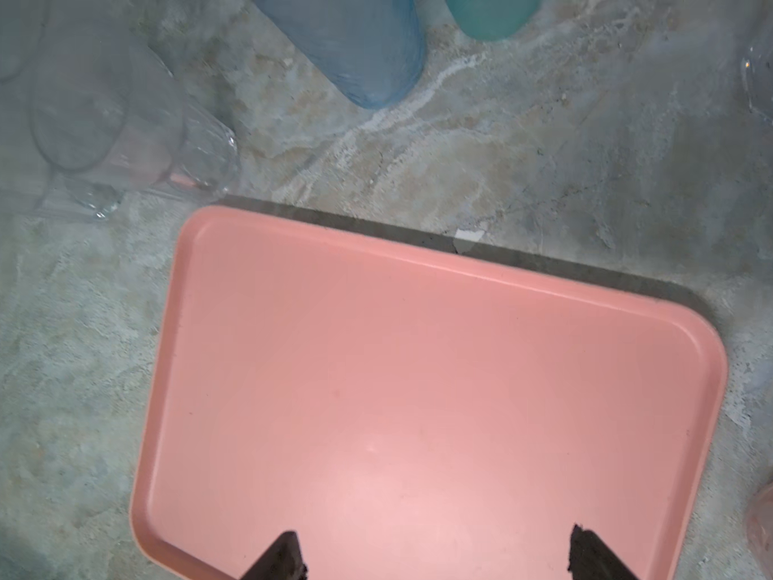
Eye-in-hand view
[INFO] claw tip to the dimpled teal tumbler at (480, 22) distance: 10.8 in
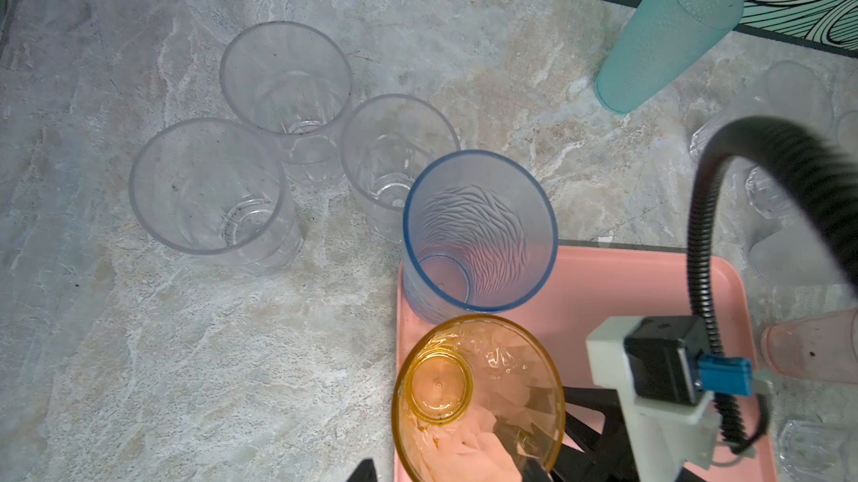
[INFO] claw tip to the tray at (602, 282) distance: 11.4 in
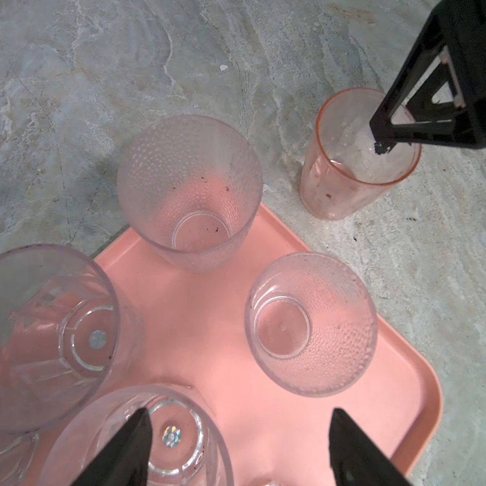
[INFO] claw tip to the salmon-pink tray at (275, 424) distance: 5.5 in
